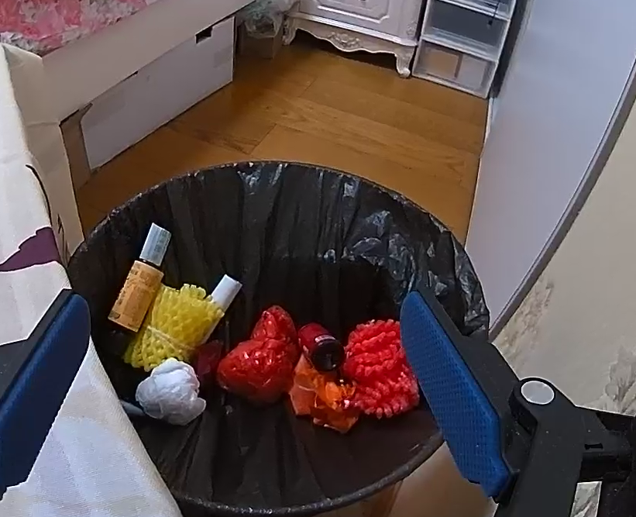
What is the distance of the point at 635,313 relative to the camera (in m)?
0.241

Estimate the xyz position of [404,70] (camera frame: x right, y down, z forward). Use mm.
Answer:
(346, -699, 1700)

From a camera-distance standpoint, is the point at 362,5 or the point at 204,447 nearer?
the point at 204,447

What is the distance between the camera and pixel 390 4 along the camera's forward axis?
154.5 centimetres

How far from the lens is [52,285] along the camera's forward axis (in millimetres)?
190

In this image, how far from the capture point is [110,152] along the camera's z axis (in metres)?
1.171

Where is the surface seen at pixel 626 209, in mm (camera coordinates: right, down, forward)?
(228, -24, 298)

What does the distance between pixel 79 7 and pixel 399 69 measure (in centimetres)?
124.8

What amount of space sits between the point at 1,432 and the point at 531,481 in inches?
3.23

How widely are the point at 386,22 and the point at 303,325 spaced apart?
1553 mm

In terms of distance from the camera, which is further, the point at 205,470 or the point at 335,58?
the point at 335,58

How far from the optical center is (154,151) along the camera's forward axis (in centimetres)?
124.2

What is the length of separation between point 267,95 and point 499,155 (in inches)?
31.14

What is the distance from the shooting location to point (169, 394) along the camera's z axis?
0.941 feet

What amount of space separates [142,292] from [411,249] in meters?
0.198

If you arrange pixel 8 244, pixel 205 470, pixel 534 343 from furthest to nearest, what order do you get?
pixel 534 343 > pixel 205 470 > pixel 8 244

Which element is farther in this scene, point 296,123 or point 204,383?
point 296,123

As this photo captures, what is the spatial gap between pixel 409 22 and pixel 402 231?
150.0 cm

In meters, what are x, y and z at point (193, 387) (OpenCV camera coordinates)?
(-0.079, 0.087, 0.301)

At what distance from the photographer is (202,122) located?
1356 millimetres

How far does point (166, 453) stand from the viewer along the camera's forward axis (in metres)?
0.254

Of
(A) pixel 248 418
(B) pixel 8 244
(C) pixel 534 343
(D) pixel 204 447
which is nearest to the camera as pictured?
(B) pixel 8 244

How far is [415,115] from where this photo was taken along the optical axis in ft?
5.085
